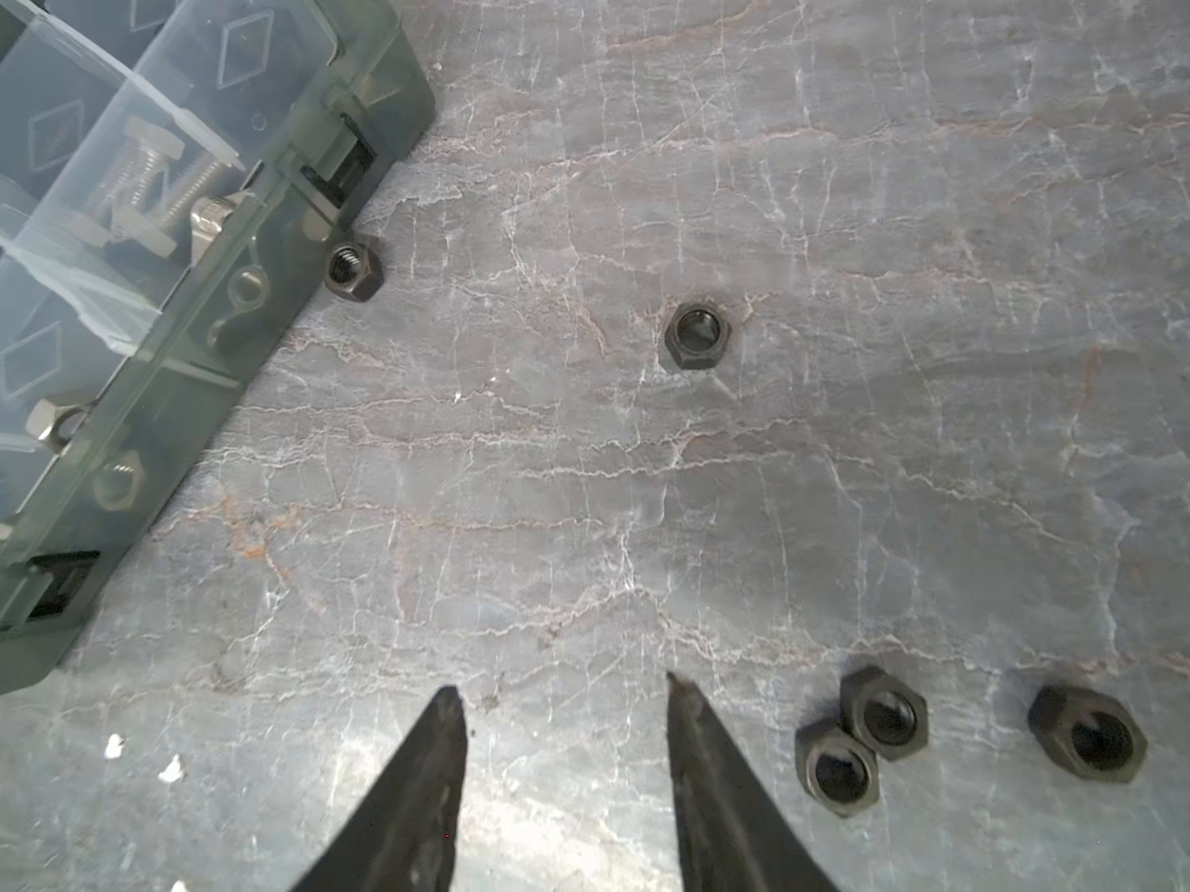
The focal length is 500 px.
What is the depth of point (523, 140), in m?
0.22
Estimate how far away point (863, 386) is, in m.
0.18
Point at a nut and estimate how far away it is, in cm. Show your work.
Pixel: (1092, 741)
Edges: (1072, 773), (1100, 694)
Apparent span = √((1100 - 1072)² + (773 - 694)²) = 84 px
True span ≈ 2.2 cm
Distance from the camera = focal length · true span / apparent span = 500 · 2.2 / 84 = 13.1 cm
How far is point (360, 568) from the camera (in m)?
0.20
